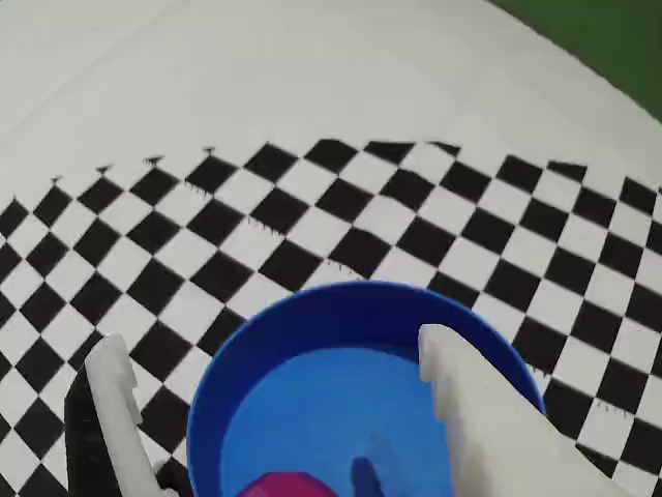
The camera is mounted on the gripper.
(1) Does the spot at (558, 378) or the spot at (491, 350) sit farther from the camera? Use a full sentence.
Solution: Comparing the spot at (491, 350) and the spot at (558, 378), the more distant object is the spot at (558, 378).
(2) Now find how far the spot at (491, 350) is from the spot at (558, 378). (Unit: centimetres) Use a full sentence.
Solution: The distance from the spot at (558, 378) to the spot at (491, 350) is 5.0 cm.
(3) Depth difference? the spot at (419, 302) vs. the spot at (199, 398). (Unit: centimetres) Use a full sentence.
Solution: Relative to the camera, the spot at (419, 302) is deeper than the spot at (199, 398) by 2.7 cm.
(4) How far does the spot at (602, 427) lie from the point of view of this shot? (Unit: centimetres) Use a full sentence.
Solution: From the lens, the spot at (602, 427) is about 18.7 cm away.
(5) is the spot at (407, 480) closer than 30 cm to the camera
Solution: Yep.
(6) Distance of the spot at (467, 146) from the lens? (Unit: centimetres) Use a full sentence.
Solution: The spot at (467, 146) has a depth from the camera of 27.2 cm.
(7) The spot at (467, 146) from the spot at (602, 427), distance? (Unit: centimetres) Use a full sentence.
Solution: The spot at (467, 146) and the spot at (602, 427) sit about 15.0 cm from each other.
